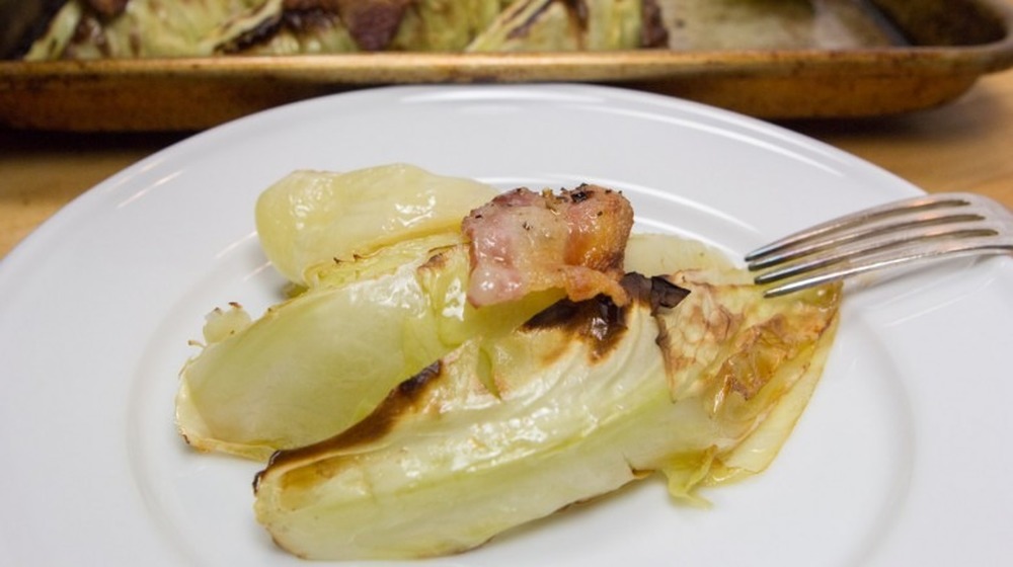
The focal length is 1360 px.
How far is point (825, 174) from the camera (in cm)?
35.3
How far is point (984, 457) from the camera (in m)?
0.274
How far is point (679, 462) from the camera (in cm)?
27.7
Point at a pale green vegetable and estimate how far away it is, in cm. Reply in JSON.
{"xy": [555, 423], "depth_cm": 26.1}
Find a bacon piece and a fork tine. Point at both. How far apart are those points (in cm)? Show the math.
Bacon piece: at (549, 245), depth ≈ 27.9 cm
Fork tine: at (871, 245), depth ≈ 31.8 cm
Difference in the image plane ≈ 7.7 cm
Depth difference = 31.8 − 27.9 = 3.9 cm
Straight-line distance = √(difference in the image plane² + depth difference²) = √(7.7² + 3.9²) = 8.6 cm
